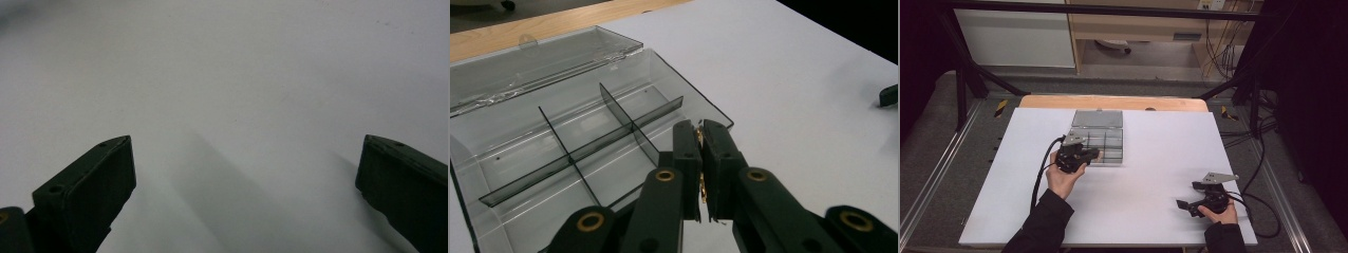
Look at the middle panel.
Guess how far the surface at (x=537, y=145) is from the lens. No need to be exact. 20 centimeters
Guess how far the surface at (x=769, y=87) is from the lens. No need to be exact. 30 centimeters
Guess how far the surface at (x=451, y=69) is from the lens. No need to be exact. 24 centimeters
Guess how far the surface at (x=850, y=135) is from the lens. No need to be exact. 26 centimeters
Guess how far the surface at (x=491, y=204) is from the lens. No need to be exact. 16 centimeters
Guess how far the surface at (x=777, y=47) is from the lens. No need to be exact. 36 centimeters
